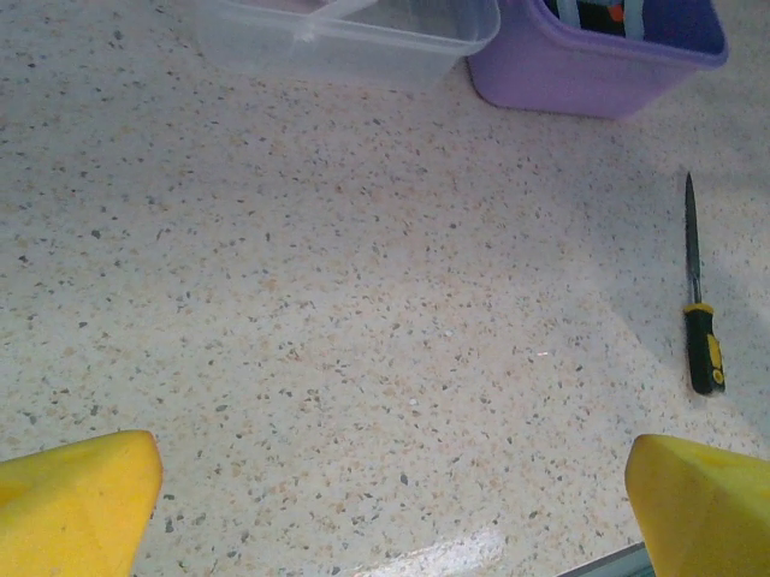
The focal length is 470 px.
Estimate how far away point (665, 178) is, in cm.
34.7
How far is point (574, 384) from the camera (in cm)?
26.5
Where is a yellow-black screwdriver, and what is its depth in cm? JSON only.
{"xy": [704, 354], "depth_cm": 29.0}
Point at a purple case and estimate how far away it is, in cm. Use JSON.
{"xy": [544, 65], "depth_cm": 26.3}
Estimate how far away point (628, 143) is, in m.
0.342
